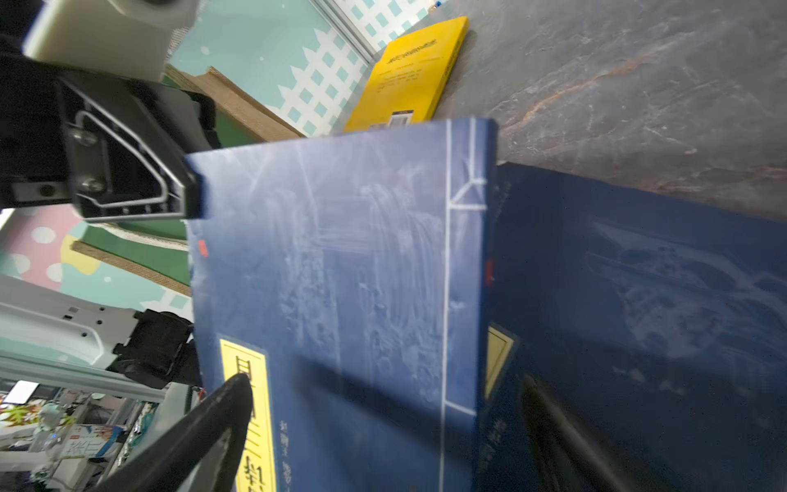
the yellow book fingertip range	399 millimeters
